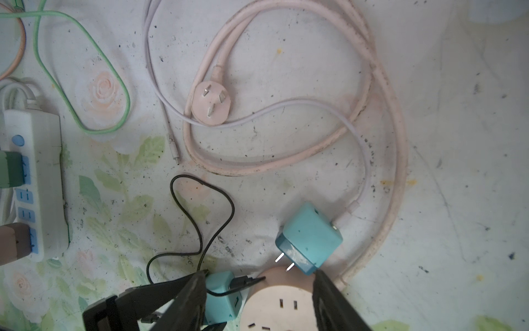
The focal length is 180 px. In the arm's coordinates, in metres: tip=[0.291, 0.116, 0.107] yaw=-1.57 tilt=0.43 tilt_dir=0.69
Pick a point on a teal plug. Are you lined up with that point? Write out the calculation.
Teal plug: at (223, 307)
Where the gripper would land: (284, 214)
Gap right in the image ≈ -0.057 m
Gap up in the image ≈ -0.087 m
Image right, in the arm's axes = (cos(yaw), sin(yaw)) = (cos(-1.57), sin(-1.57)) = (0.001, -1.000)
Image up, in the arm's axes = (-sin(yaw), cos(yaw)) = (1.000, 0.001)
Move = gap right · image right + gap up · image up = -0.057 · (0.001, -1.000) + (-0.087) · (1.000, 0.001) = (-0.087, 0.057) m
Goal = tip + move = (0.291, 0.116) + (-0.087, 0.057) = (0.204, 0.173) m
Length of the move = √((-0.087)² + 0.057²) = 0.104 m
Lined up (within 0.02 m)? 0.104 ≥ 0.02, so no
